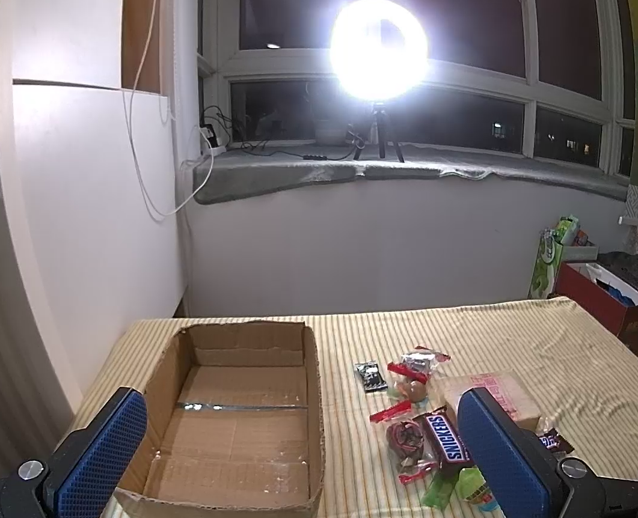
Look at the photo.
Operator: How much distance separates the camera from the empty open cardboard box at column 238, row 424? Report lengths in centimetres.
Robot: 34.1
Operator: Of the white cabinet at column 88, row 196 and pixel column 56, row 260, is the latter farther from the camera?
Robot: No.
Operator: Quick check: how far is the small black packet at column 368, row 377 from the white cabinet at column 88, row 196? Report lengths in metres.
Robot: 0.427
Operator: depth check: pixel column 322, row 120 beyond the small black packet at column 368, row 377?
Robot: Yes.
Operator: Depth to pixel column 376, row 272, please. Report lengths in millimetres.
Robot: 963
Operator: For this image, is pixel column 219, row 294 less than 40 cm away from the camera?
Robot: No.
